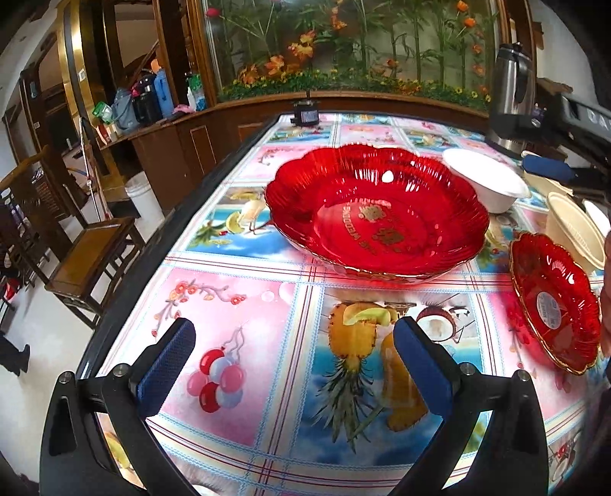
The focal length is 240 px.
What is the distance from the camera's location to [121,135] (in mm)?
1198

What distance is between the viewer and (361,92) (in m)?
1.008

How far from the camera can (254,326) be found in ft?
0.525

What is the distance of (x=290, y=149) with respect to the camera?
38.8cm

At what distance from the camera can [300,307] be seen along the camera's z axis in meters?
0.169

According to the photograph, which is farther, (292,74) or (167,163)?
(167,163)

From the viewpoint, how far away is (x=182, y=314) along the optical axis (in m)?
0.171

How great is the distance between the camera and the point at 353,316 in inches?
6.23

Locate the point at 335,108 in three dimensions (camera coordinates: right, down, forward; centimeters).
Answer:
(22.5, -75.7, 108.0)

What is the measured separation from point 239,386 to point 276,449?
1.87 inches

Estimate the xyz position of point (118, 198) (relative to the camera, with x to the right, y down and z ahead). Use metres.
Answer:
(-1.575, -0.463, 1.650)

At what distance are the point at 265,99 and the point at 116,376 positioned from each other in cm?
135.3

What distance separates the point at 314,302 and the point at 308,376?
56mm

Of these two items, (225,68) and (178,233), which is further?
(225,68)

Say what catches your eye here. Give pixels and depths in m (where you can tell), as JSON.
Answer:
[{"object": "smaller red plate", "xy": [558, 301]}, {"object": "white bowl", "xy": [485, 183]}, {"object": "fruit-print tablecloth", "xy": [267, 298], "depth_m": 0.178}, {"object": "large scalloped red glass plate", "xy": [376, 218]}]

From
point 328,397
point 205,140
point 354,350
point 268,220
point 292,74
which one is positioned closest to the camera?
point 328,397

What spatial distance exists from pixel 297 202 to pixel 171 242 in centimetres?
14.6

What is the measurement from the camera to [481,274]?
16.4 centimetres
